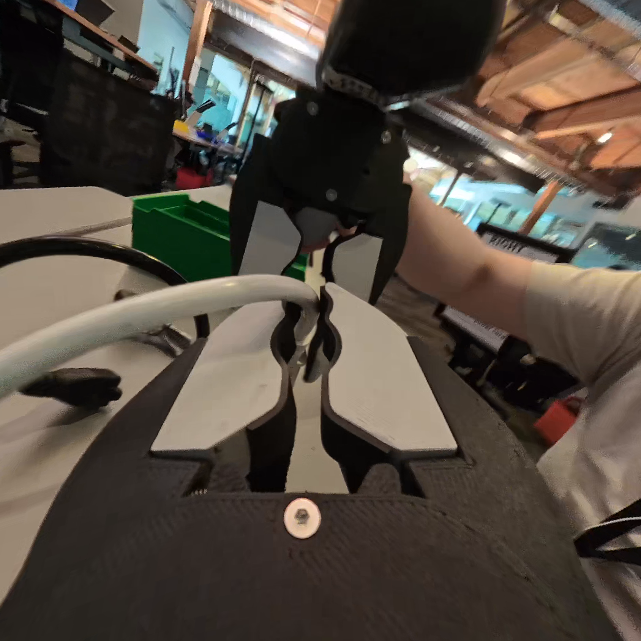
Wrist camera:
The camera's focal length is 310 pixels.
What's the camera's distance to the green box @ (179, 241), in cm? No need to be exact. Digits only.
46

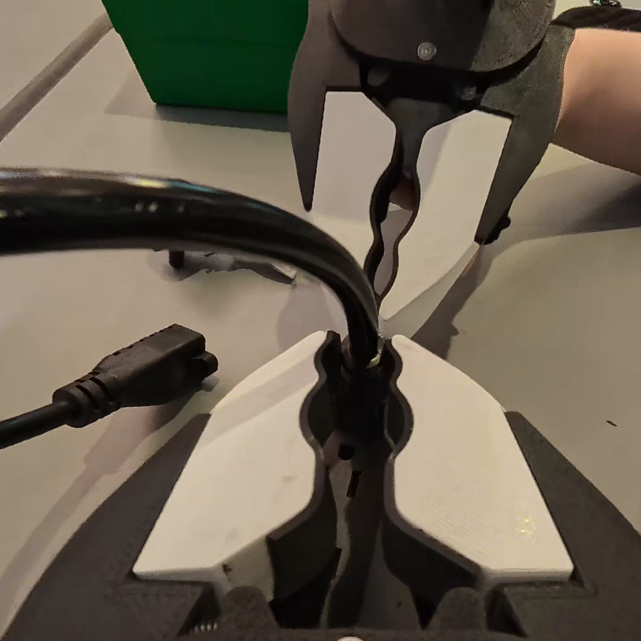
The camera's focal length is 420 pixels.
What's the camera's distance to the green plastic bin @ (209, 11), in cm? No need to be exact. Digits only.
32

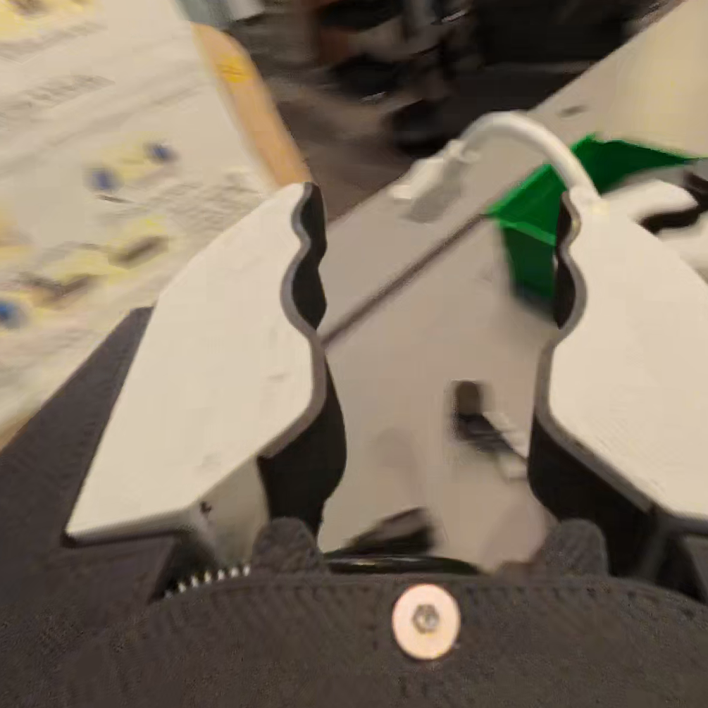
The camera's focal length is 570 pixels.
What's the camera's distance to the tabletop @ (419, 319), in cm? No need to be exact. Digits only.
64

